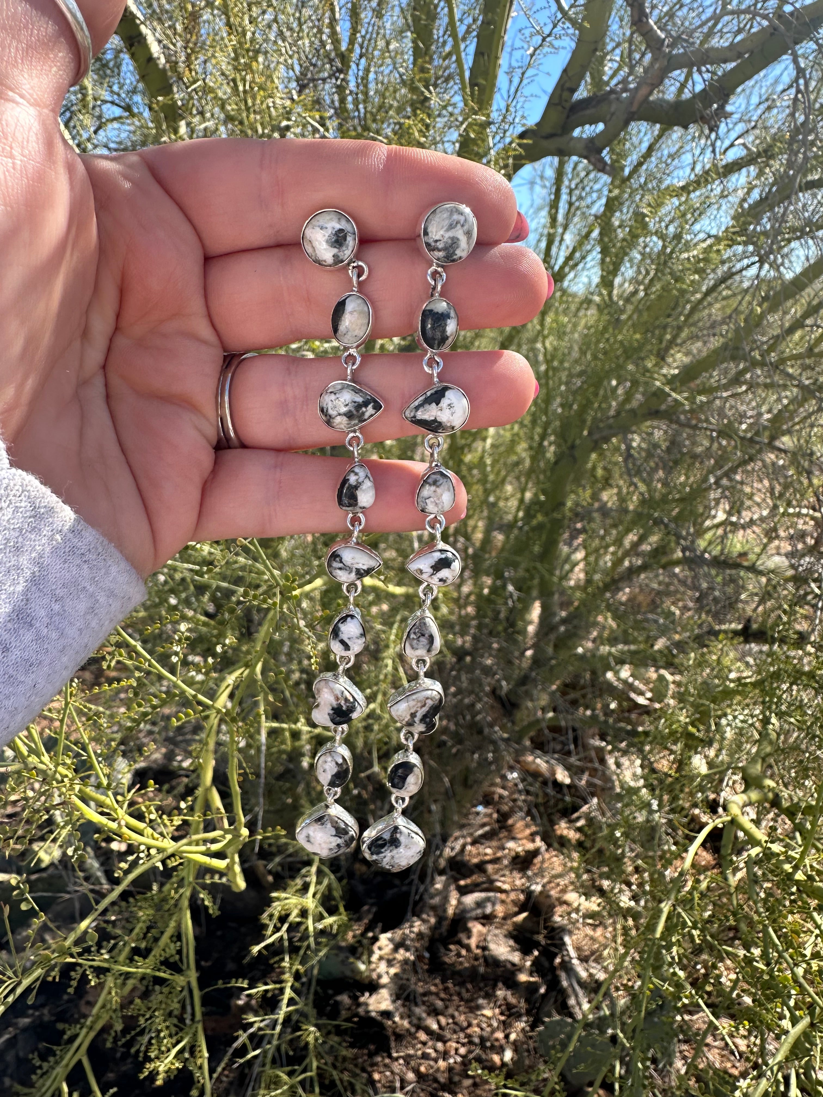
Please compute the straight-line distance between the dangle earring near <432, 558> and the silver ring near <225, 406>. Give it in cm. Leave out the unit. 5.7
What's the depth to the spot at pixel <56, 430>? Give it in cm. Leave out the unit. 22.5
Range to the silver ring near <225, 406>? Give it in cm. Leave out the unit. 24.8
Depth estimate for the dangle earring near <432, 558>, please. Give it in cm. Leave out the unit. 23.3
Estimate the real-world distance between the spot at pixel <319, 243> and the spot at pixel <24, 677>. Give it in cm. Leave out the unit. 9.9
